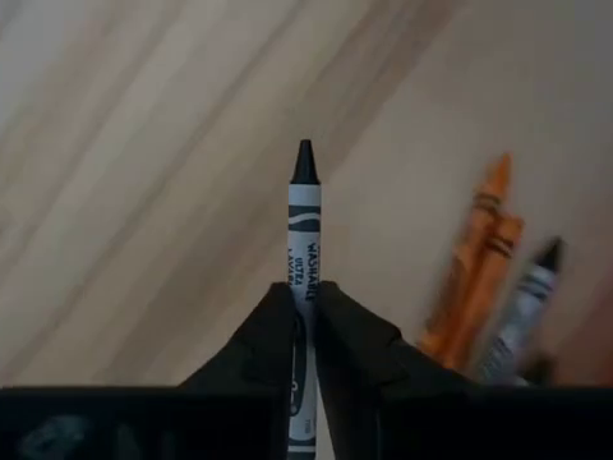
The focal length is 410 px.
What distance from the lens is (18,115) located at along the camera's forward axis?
6.03 inches

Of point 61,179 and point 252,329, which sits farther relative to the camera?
point 61,179

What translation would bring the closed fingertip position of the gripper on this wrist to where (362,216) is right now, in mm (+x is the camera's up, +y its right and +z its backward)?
(25, 20, -48)

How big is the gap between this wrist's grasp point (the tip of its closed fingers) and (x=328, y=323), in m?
0.025

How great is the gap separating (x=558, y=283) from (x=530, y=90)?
0.072 meters

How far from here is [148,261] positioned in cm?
15.4

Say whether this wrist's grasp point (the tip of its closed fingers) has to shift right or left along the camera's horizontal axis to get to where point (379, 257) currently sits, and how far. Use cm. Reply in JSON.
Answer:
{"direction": "right", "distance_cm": 2.7}

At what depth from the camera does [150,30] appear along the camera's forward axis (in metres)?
0.156

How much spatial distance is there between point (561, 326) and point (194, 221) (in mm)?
142

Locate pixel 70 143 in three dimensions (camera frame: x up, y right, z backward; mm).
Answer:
(34, -92, -154)

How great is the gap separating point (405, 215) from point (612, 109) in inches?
3.36

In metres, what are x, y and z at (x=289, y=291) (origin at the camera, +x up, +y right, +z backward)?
(-0.014, -0.004, -0.096)

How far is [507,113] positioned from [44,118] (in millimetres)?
178

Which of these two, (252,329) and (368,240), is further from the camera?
(368,240)

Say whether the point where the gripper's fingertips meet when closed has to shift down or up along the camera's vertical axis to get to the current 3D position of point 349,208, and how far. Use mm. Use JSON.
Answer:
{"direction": "up", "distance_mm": 28}

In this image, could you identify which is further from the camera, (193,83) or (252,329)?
(193,83)

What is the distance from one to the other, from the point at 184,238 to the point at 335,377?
3.67 inches

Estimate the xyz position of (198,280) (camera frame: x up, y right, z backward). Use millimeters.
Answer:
(-19, -41, -155)

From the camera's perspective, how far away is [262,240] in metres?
0.156

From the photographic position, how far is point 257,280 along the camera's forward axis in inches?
6.13

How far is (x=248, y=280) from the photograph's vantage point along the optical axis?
0.156 metres

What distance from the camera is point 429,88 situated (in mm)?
160

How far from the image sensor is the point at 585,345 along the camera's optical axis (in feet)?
0.525

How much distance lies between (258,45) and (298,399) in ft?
0.419

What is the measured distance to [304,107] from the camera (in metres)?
0.158
